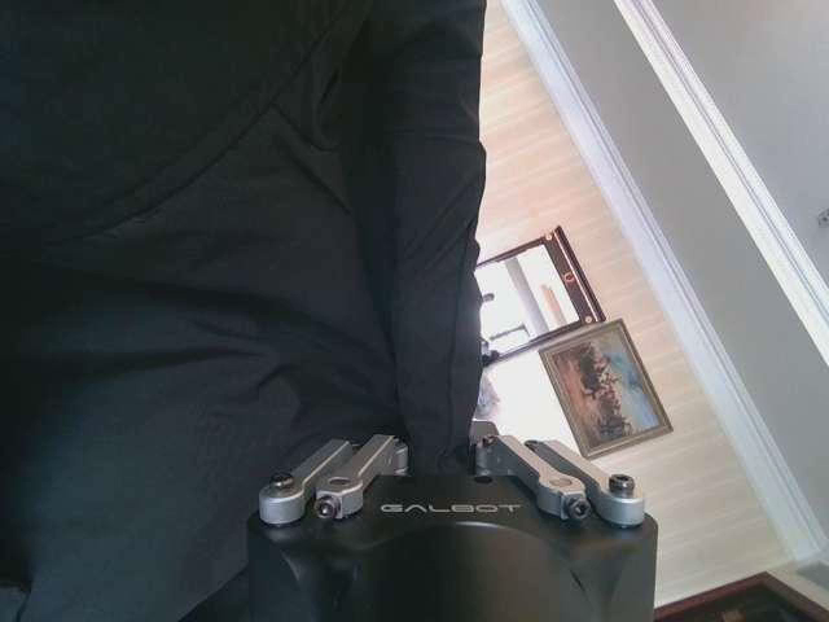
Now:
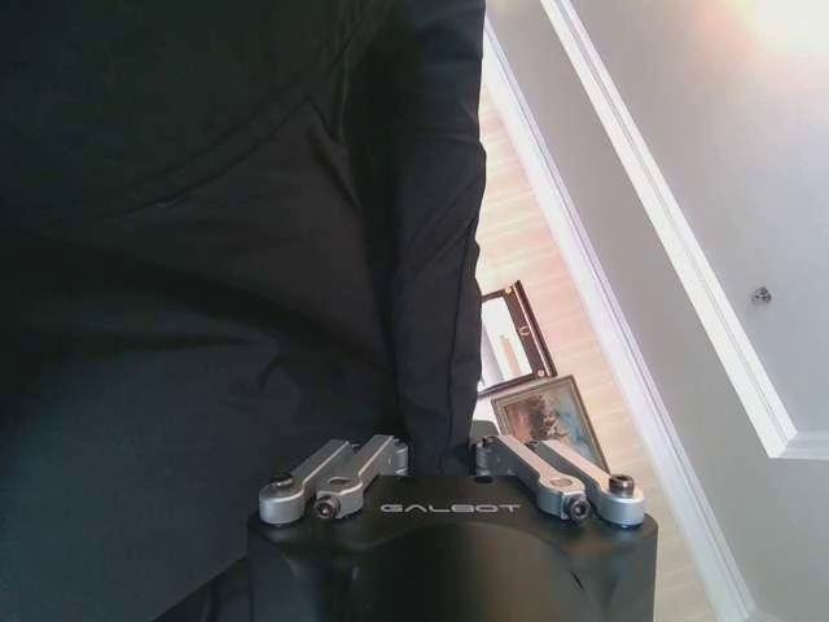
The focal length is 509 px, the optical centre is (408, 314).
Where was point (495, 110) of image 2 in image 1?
[522, 48]
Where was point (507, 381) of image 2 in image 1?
[552, 330]
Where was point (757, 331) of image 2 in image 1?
[824, 255]
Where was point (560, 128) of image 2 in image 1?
[593, 59]
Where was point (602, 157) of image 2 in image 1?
[642, 85]
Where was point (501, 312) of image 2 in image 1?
[542, 261]
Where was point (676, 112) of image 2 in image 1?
[725, 22]
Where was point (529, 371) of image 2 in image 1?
[575, 318]
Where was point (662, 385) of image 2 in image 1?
[718, 322]
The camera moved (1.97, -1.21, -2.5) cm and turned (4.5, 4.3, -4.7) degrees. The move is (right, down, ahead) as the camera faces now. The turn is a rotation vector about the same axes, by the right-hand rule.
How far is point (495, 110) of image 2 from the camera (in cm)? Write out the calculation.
In image 1: (522, 48)
Lens distortion: small
With the camera's turn undone = (522, 48) rotated by (-4.5, -4.3, 4.7) degrees = (498, 108)
Shift in x = 498 - 495 = 3 px, too small to triangulate
Estimated depth ≈ 432.8 cm
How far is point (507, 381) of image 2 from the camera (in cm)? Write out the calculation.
In image 1: (552, 330)
Lens distortion: small
With the camera's turn undone = (552, 330) rotated by (-4.5, -4.3, 4.7) degrees = (509, 380)
Shift in x = 509 - 507 = 2 px, too small to triangulate
Estimated depth ≈ 365.2 cm
